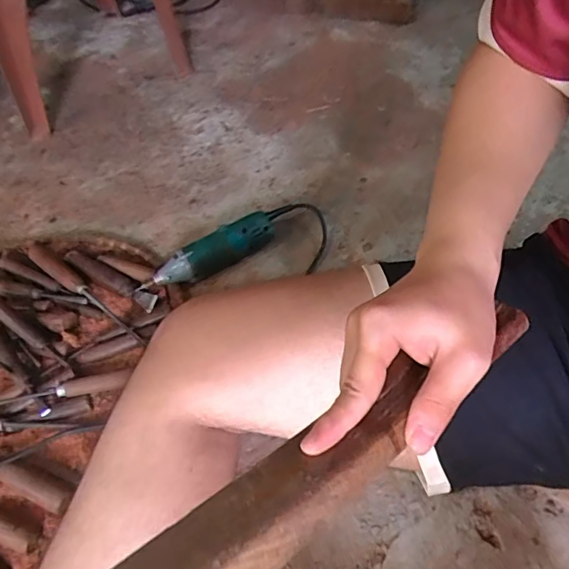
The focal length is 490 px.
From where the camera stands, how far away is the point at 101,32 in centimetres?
94.5

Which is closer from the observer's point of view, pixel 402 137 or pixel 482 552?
pixel 482 552

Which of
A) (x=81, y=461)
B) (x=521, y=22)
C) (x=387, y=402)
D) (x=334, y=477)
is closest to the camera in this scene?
(x=334, y=477)

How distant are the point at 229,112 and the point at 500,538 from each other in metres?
0.788

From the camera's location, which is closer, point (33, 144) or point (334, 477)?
point (334, 477)

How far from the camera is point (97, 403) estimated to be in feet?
1.930

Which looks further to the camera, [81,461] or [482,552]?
[81,461]

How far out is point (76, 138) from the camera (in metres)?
0.843

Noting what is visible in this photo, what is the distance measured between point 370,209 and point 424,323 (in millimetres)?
514

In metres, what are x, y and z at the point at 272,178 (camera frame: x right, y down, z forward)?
(-0.020, -0.178, 0.818)

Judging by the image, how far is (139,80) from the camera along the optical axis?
0.909m

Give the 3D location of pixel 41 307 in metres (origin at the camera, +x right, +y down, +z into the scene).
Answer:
(-0.327, 0.031, 0.651)

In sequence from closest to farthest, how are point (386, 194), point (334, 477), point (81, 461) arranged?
point (334, 477), point (81, 461), point (386, 194)

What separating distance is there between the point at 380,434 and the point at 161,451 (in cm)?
23.6

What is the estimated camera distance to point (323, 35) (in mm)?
1036

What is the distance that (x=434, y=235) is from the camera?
1.059ft

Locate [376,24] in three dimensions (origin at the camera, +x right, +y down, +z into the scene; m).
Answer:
(0.197, -0.559, 1.045)

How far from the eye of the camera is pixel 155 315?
64.8 cm

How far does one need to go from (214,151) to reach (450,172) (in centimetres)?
59.7

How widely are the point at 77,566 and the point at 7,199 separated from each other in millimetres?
601

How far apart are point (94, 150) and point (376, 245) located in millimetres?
510

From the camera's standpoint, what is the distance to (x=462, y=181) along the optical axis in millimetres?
326

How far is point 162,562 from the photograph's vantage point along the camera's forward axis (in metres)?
0.229
